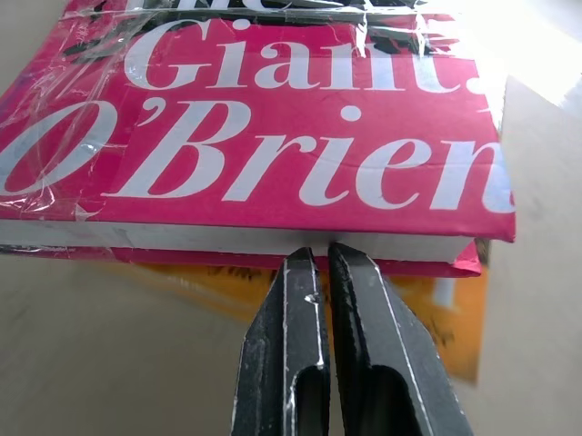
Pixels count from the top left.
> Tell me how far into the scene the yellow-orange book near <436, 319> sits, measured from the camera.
12.0 cm
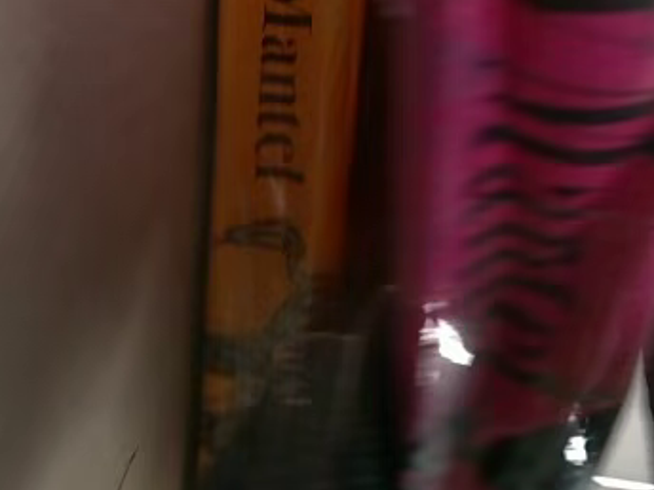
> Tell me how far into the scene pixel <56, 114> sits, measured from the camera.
7.6 cm
